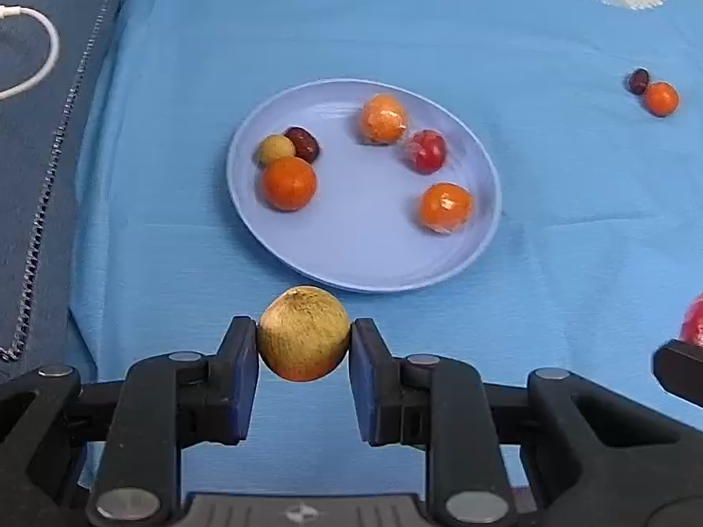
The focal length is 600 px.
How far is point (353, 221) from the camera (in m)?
0.425
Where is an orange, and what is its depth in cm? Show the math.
Position in the image: (290, 182)
Endpoints: (261, 183), (316, 183)
Size in pixels = 316 - 261 = 55 px
True size ≈ 3.8 cm
Depth = focal length × true size / size in pixels = 600 × 3.8 / 55 = 41.5 cm
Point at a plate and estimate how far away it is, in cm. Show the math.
Position in the image: (356, 236)
Endpoints: (226, 169), (499, 203)
Size in pixels = √((499 - 226)² + (203 - 169)²) = 275 px
True size ≈ 20.1 cm
Depth = focal length × true size / size in pixels = 600 × 20.1 / 275 = 43.9 cm
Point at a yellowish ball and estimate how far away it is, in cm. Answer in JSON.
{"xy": [303, 330], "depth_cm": 13.9}
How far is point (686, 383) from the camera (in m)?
0.145
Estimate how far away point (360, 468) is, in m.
0.318
